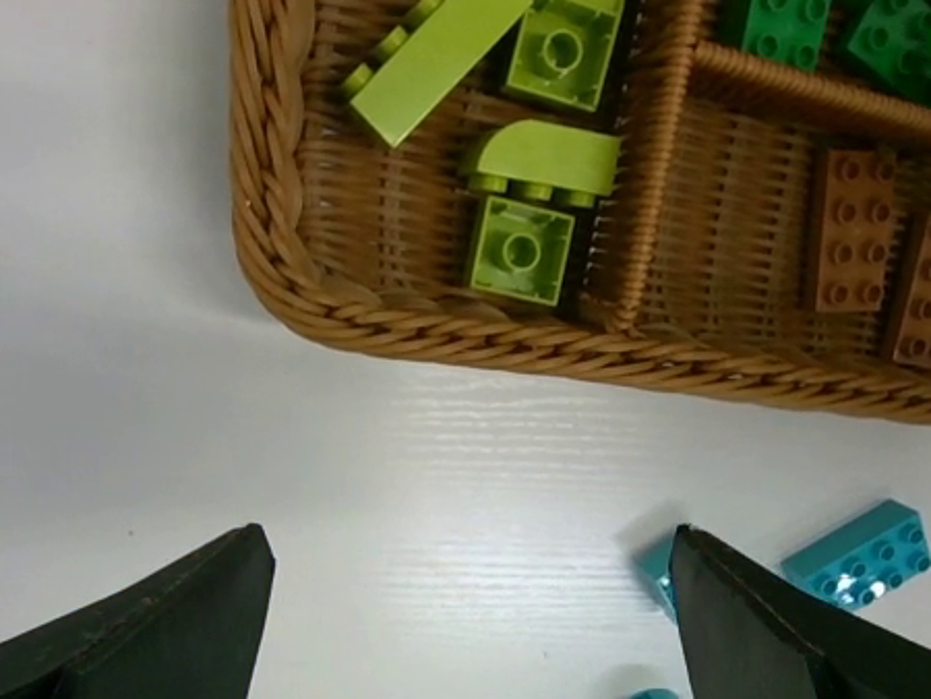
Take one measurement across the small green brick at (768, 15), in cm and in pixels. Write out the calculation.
Actual span ~ 3.7 cm
Edges: (724, 0), (822, 33)
Apparent span = sqrt((822 - 724)**2 + (33 - 0)**2) = 103 px
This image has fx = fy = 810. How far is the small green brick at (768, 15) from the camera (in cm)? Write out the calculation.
Distance from the camera = focal length * actual span / apparent span = 810 * 3.7 / 103 = 29.1 cm
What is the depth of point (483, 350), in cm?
25.6
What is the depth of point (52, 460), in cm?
28.7
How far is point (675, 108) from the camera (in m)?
0.25
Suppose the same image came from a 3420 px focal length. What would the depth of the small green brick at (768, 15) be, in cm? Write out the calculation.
Distance from the camera = focal length * actual span / apparent span = 3420 * 3.7 / 103 = 122.9 cm
